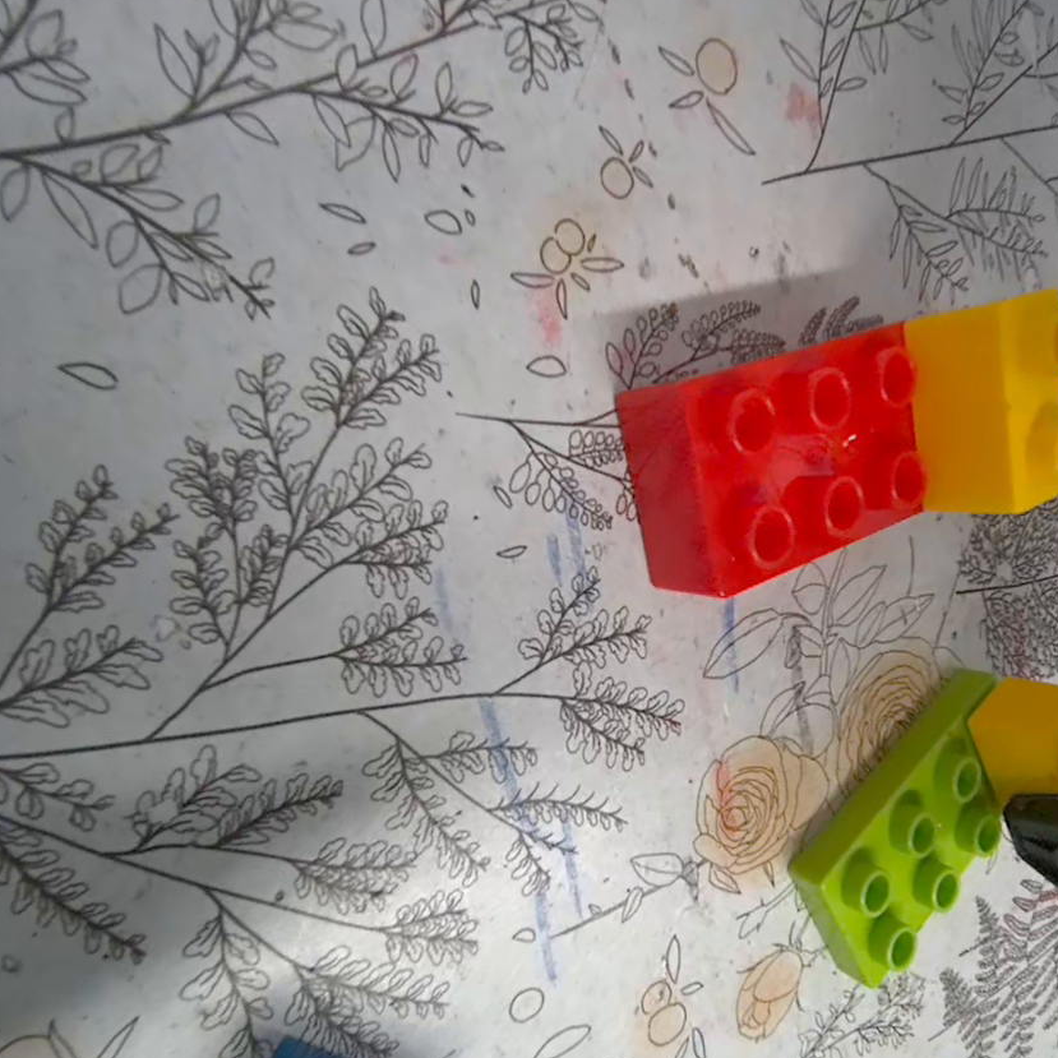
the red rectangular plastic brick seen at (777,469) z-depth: 13.8 centimeters
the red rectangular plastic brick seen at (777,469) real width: 3.1 centimeters
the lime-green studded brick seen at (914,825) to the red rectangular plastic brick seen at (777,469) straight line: 8.0 centimeters
